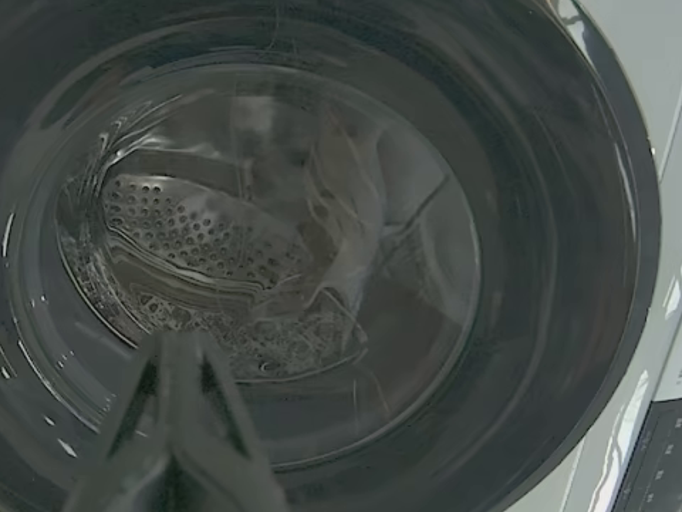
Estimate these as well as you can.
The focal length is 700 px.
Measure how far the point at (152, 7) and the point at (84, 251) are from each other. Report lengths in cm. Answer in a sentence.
The vector from the point at (152, 7) to the point at (84, 251) has a length of 18 centimetres.
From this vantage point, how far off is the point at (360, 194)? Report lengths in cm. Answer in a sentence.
Along the camera's viewing axis, the point at (360, 194) is 45 centimetres out.
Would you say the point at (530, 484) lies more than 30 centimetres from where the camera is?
yes
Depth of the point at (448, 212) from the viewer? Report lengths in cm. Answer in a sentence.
Relative to the camera, the point at (448, 212) sits at a depth of 44 centimetres.
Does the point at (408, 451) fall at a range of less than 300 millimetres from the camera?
no
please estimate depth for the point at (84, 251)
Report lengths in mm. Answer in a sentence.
Looking through the camera, the point at (84, 251) is about 454 millimetres away.
